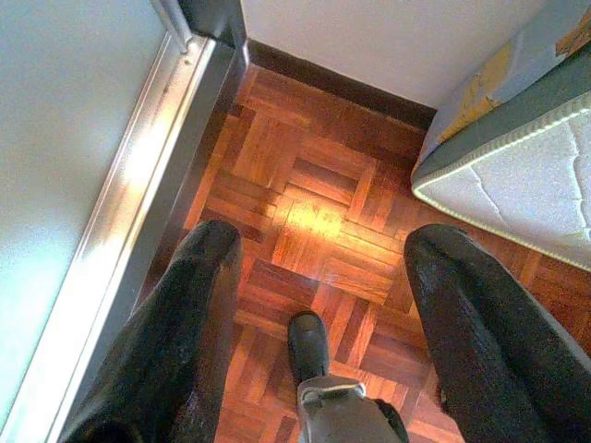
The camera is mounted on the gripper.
**I want the one farther from the camera, point (111, 266) or the parquet floor seen at (315, 195). Tell me briefly.**
The parquet floor seen at (315, 195) is the more distant one.

**Point (548, 17) and point (406, 199): which of them is farther from the lens? Tell me briefly.**
It would be point (406, 199).

**So how far away from us is point (413, 108) in this picture? Answer in cm. Roughly is fine. Tell me briefly.**
Around 65 centimeters.

**What's the z-distance of point (330, 245) from the camera? Answer in cm. Roughly is fine. Tell me briefly.**
Point (330, 245) sits about 69 centimeters away.

**how far apart the parquet floor seen at (315, 195) and point (189, 182)
Answer in cm. Roughly is fine. Tell me briefly.**
Just about 22 centimeters.

**Let me know the depth of point (189, 182). Answer in cm. Roughly is fine. Tell me briefly.**
I'd say 62 centimeters.

**Give me the direct distance from point (406, 199) to point (330, 245). Answer in cm. Roughly is fine. Tell me briefly.**
About 16 centimeters apart.

